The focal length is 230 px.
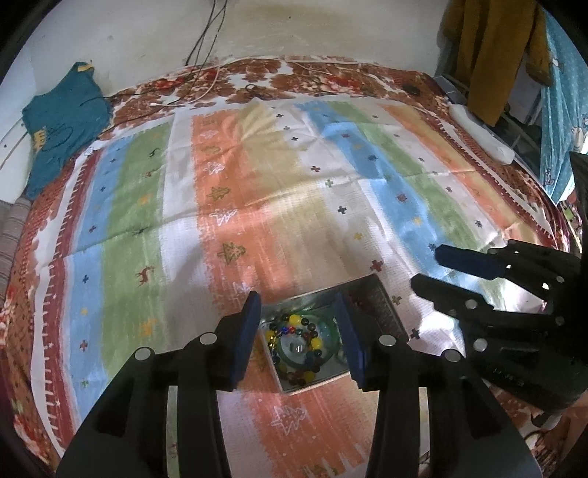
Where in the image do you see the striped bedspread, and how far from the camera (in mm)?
[257,191], 377 mm

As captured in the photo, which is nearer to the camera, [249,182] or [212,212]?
[212,212]

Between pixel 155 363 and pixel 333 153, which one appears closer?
pixel 155 363

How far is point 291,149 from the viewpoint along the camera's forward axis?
0.458 metres

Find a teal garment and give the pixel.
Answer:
(59, 124)

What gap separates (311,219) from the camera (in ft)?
1.181

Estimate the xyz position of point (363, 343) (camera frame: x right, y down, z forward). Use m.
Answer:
(0.026, 0.039, 0.075)

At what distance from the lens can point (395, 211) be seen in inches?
15.21

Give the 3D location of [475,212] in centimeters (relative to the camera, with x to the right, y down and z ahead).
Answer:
(44.3, -6.7, 42.2)

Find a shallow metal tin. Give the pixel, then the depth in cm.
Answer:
[382,300], 23.2 cm

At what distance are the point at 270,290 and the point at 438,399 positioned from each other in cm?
25.4

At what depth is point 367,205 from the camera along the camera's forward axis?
379 mm

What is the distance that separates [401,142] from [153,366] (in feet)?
2.238

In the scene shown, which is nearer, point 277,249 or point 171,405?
point 171,405

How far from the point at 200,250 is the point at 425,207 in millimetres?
423

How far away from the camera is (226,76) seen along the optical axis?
2.209 ft

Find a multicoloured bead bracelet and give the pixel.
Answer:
[294, 339]

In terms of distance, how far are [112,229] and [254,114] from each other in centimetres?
43.8

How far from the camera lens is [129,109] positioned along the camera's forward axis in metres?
0.544

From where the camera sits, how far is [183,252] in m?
0.299

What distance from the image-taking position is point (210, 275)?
0.935 ft
